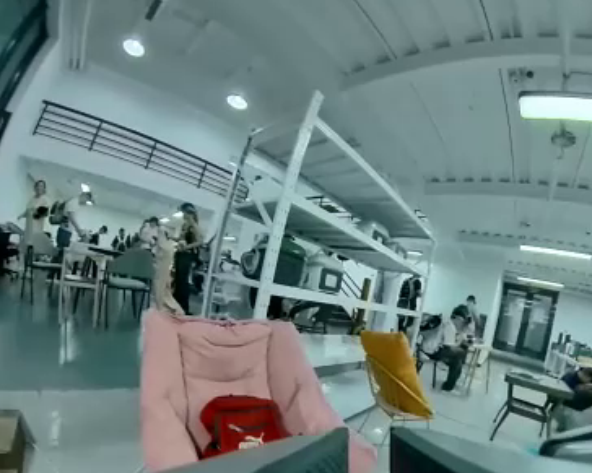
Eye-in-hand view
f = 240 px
[request] From the camera, how far is the spot at <230, 212>, in meters? Format: JSON
[reply] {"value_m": 1.56}
[request] From the camera, how far is the spot at <295, 321>, in meters? Format: JSON
[reply] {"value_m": 2.27}
[request] From the camera, how far is the spot at <291, 376>, in meters? Format: JSON
[reply] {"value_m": 0.88}
